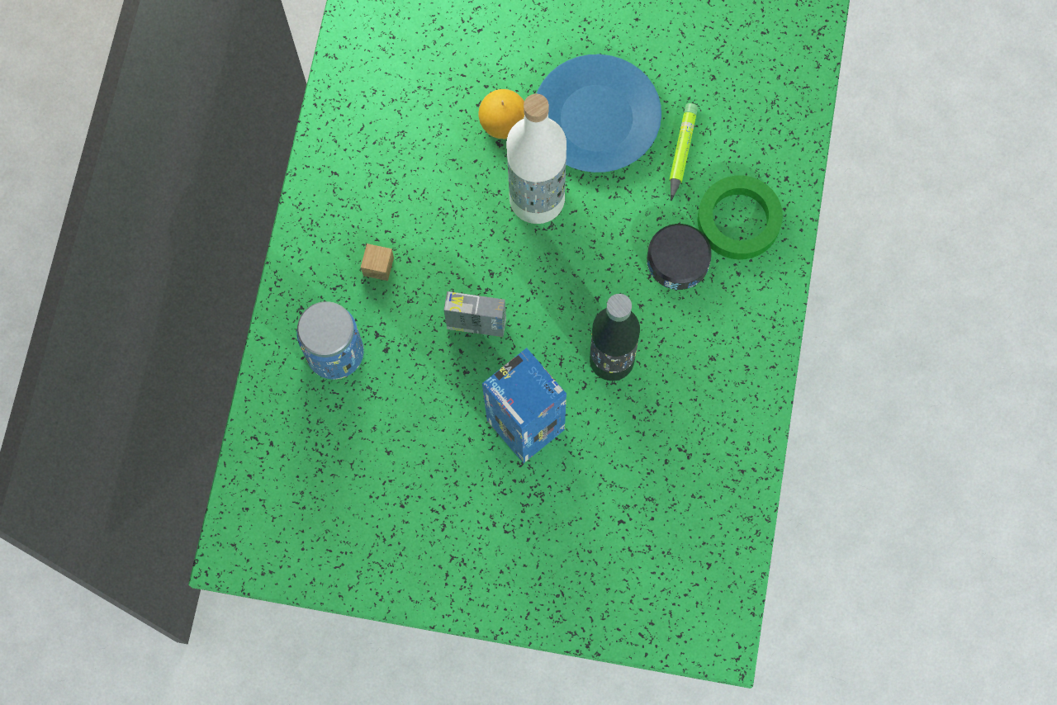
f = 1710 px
Question: Depth estimate for the cube seen at column 377, row 262, please.
Answer: Approximately 2.29 m.

Question: closer to camera: the surface at column 974, row 347 or the bottle seen at column 614, row 339?
Answer: The nearer one is the bottle seen at column 614, row 339.

Question: From this vantage point, how far off is the box seen at column 475, row 314?
Answer: Around 2.22 m.

Question: Measured from the camera, is the surface at column 715, row 239 farther than the surface at column 230, row 382? Write 1 for yes and 0 for no.
Answer: 0

Question: Estimate the true distance between the box seen at column 475, row 314 and the cube seen at column 377, row 262.
Answer: My estimate is 0.17 m.

Question: Work out how far the bottle seen at column 614, row 339 is from the surface at column 230, row 382.
Answer: About 1.04 m.

Question: Is the gap between the camera and the surface at column 332, row 352 smaller than 3 m? Write 1 for yes and 0 for no.
Answer: 1

Question: how far away is the surface at column 445, row 311 from the camera in this shot
Answer: Maybe 2.22 m.

